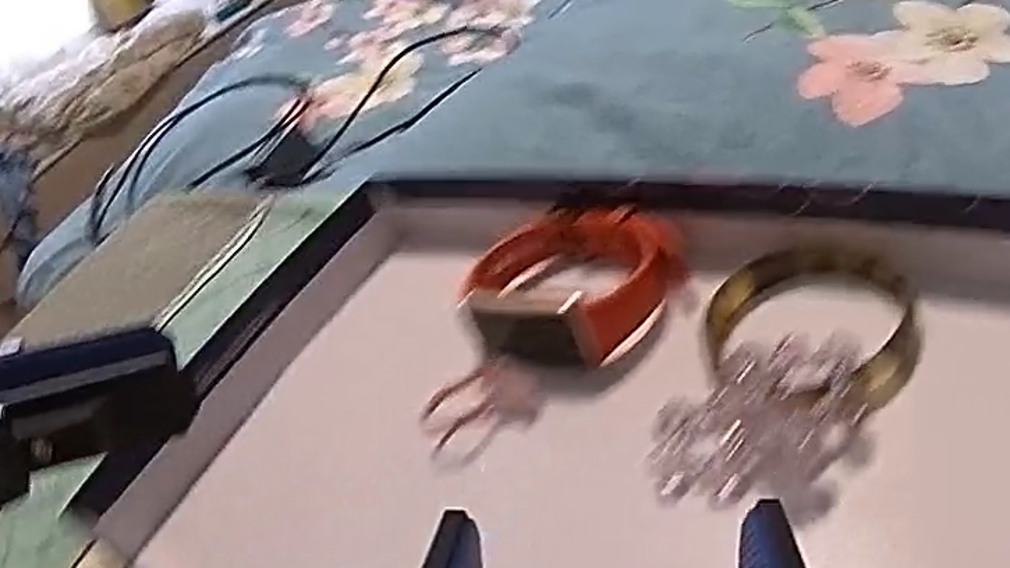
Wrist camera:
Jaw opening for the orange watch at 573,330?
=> Around 0.070 m across.
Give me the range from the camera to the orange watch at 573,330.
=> Looks like 0.251 m.
